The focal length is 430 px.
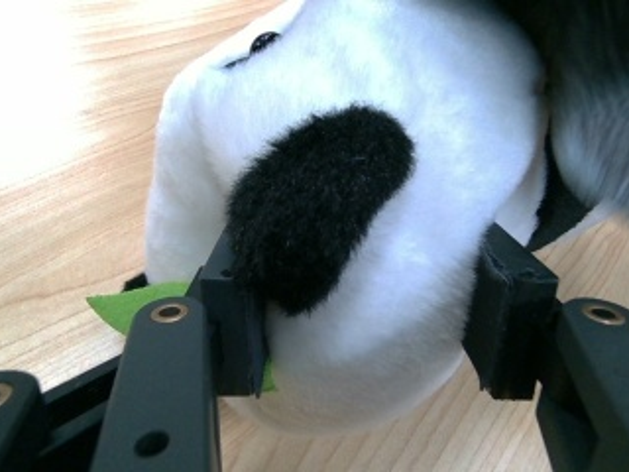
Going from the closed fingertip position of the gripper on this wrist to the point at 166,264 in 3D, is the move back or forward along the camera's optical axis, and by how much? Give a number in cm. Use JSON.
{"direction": "forward", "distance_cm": 2.1}

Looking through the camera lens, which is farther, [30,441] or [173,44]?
[173,44]

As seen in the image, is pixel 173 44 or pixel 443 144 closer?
pixel 443 144

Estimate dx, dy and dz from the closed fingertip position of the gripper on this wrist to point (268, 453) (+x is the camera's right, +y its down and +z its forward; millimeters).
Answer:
(-26, 74, 37)

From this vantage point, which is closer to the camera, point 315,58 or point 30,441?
point 30,441

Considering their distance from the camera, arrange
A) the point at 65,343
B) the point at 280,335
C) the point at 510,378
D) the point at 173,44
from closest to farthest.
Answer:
the point at 510,378 → the point at 280,335 → the point at 65,343 → the point at 173,44

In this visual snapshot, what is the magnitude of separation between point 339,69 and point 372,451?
0.14 metres

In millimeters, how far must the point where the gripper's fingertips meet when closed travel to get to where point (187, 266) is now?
52

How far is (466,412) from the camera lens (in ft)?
0.59

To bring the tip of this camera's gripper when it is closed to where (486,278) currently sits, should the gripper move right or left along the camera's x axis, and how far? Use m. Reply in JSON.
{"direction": "right", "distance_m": 0.022}

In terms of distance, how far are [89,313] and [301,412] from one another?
0.312ft

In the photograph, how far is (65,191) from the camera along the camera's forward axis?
0.18 meters

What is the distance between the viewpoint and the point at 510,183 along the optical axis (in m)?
0.10

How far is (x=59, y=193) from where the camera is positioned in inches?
7.22

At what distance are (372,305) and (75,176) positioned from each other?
15.9 cm

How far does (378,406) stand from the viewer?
0.11 metres

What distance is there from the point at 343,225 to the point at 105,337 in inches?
4.40

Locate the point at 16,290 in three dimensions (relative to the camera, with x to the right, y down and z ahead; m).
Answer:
(-0.109, 0.020, 0.155)

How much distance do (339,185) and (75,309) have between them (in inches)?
4.80

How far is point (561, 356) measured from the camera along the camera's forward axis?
0.07 metres

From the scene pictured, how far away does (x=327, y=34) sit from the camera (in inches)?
3.74

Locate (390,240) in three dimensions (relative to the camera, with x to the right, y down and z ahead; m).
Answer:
(0.017, 0.001, 0.096)

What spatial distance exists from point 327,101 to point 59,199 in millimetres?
143

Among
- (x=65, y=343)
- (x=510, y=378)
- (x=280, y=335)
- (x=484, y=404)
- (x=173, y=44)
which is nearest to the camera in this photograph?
(x=510, y=378)

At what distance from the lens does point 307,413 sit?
11.1 cm

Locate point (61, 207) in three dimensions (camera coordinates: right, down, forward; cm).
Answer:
(-10.7, -1.2, 18.0)

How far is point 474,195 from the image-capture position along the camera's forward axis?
0.10m
